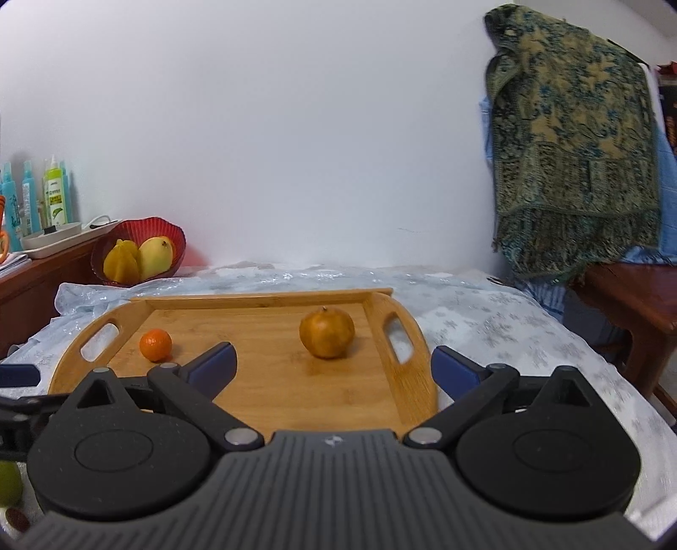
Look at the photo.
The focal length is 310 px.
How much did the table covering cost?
I can't tell the price of the table covering from a photo.
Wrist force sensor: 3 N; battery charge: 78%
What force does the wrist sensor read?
The wrist force sensor reads 3 N.
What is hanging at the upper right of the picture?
A dark green patterned cloth
Length of the straight line joining the wooden tray near (271, 393) and the small orange near (155, 345)? No need to be exact. Reply in plain English.
From the wooden tray near (271, 393) to the small orange near (155, 345) it is 13 cm.
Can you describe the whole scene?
A black gripper reaches over a table where a wooden tray holds two pieces of fruit. A red bowl with yellow fruit sits behind it on the left, near some bottles. On the right, a dark green patterned cloth hangs beside a plain pale wall.
